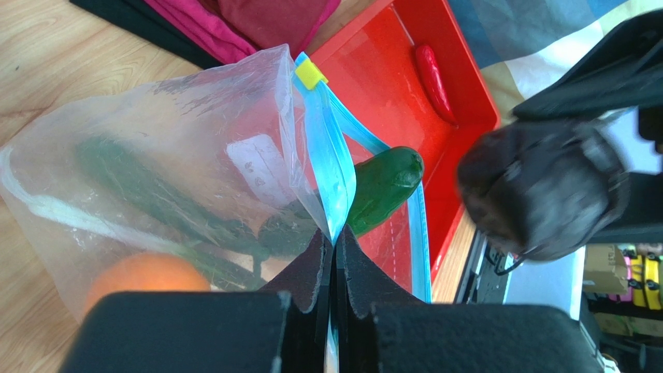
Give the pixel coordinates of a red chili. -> (x=433, y=78)
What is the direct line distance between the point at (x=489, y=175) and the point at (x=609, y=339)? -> Between the point at (x=489, y=175) and the point at (x=609, y=339), the distance is 387.1 cm.
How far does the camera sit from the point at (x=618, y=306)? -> The camera depth at the point at (x=618, y=306) is 310.7 cm.
